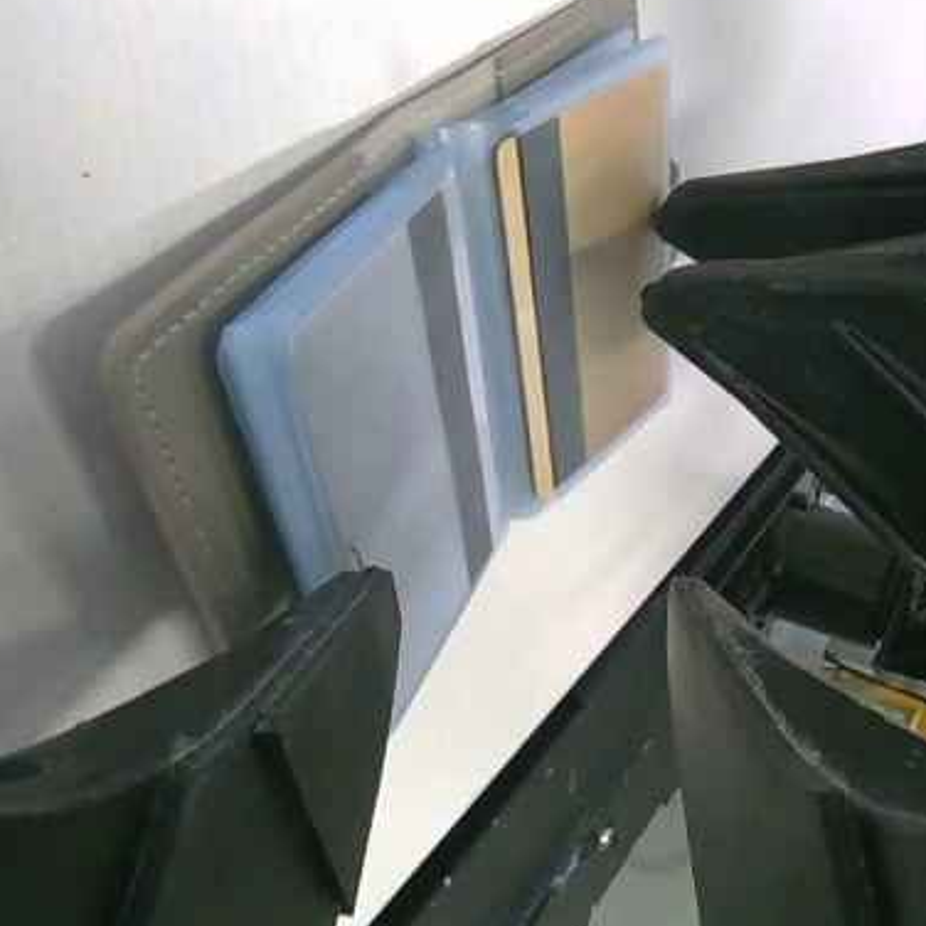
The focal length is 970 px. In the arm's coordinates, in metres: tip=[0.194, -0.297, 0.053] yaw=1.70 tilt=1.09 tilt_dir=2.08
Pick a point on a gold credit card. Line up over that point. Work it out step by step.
Gold credit card: pixel (584, 178)
Spot straight below the gripper: (374, 530)
Gap right in the image ~ 0.077 m
Gap up in the image ~ 0.041 m
Image right, in the arm's axes = (cos(yaw), sin(yaw)) = (cos(1.70), sin(1.70)) = (-0.129, 0.992)
Image up, in the arm's axes = (-sin(yaw), cos(yaw)) = (-0.992, -0.129)
Move = gap right * image right + gap up * image up = 0.077 * (-0.129, 0.992) + 0.041 * (-0.992, -0.129) = (-0.051, 0.071) m
Target = tip + move = (0.194, -0.297) + (-0.051, 0.071) = (0.143, -0.226) m
Distance to move = sqrt((-0.051)**2 + 0.071**2) = 0.087 m
Lined up before the move (within 0.02 m)? 0.087 >= 0.02, so no
